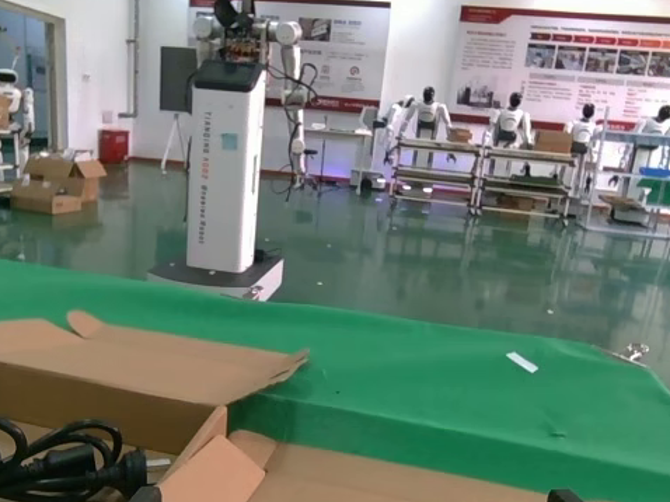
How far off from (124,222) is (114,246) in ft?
2.15

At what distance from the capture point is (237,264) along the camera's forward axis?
263.2cm

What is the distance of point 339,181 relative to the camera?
648.3 centimetres

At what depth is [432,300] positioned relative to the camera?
3242mm

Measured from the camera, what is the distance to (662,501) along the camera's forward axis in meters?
0.44

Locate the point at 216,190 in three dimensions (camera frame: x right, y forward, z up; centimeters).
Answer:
(-54.8, 253.1, 28.0)

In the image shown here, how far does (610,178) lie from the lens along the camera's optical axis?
5761 millimetres

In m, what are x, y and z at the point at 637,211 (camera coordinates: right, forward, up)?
(3.052, 5.669, 0.400)

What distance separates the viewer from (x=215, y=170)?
2.51 m

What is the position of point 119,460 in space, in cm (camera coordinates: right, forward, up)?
(-15.4, 38.0, -15.0)

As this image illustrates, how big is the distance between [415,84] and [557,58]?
1.52m

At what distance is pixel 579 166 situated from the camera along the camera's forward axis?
564.4cm

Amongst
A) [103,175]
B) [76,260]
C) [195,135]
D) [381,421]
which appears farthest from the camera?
[103,175]

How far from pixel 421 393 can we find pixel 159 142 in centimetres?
688.8

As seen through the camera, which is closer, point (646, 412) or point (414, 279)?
point (646, 412)

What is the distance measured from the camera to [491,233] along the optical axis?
5.05 metres

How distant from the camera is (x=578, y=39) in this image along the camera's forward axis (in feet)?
19.75

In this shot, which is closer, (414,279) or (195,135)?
(195,135)

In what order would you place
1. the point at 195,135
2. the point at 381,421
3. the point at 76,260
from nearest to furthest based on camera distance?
the point at 381,421 → the point at 195,135 → the point at 76,260

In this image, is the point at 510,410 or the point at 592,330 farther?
the point at 592,330

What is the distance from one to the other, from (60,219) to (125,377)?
435.7 cm

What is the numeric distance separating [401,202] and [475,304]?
110.91 inches

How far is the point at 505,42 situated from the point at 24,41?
5.12m
